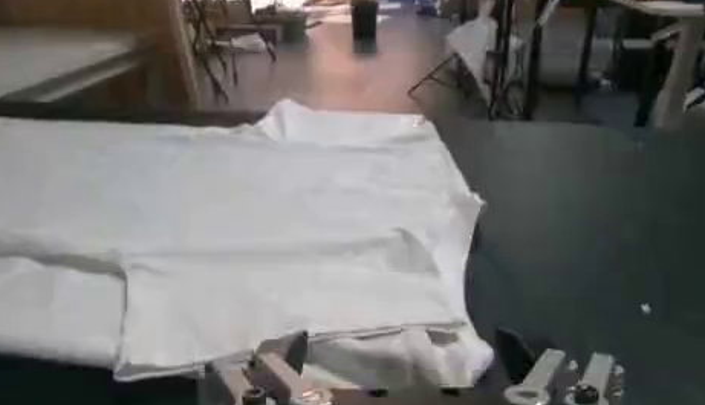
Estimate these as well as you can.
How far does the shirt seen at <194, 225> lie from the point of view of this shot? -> The depth is 37.9 centimeters.
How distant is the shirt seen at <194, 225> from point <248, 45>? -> About 473.9 centimeters apart.
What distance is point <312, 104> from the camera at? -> It's roughly 333.3 centimeters from the lens.
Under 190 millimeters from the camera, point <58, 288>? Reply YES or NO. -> NO
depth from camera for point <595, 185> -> I'd estimate 42.6 centimeters.
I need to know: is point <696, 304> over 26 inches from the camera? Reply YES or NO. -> NO
